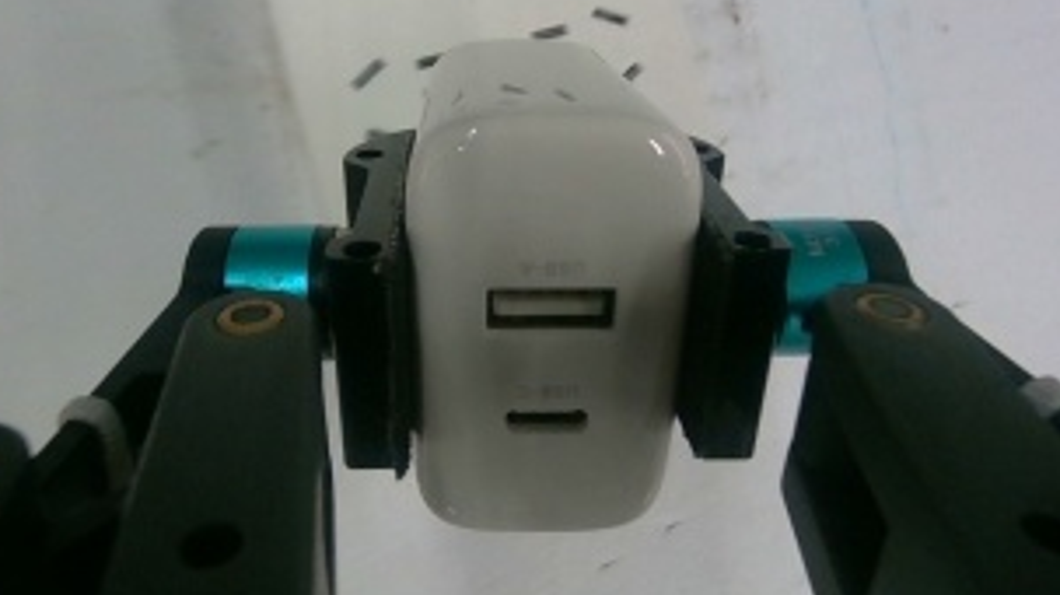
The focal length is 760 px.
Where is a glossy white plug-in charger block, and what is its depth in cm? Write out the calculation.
Location: (554, 176)
Opposite edges: (418, 283), (687, 283)
Span in the image = 687 - 418 = 269 px
Actual span: about 3.1 cm
Distance = focal length * actual span / span in the image = 760 * 3.1 / 269 = 8.8 cm
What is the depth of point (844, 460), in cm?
7.2
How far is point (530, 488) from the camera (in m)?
0.098
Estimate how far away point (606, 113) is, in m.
0.084
